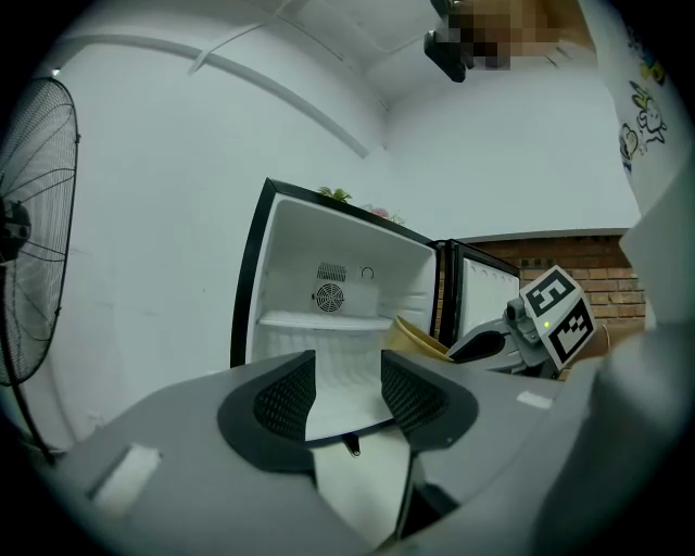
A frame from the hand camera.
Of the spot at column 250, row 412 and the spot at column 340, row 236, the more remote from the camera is the spot at column 340, row 236.
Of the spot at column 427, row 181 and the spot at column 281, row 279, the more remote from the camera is the spot at column 427, row 181.
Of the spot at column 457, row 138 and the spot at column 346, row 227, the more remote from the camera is the spot at column 457, row 138.
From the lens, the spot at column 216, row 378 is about 6.5 cm away.
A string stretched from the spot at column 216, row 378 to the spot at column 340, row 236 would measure 33.0 cm.
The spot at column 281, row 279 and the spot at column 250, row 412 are 38.9 cm apart.
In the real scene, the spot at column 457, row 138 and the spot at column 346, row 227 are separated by 116.3 cm, point to point.
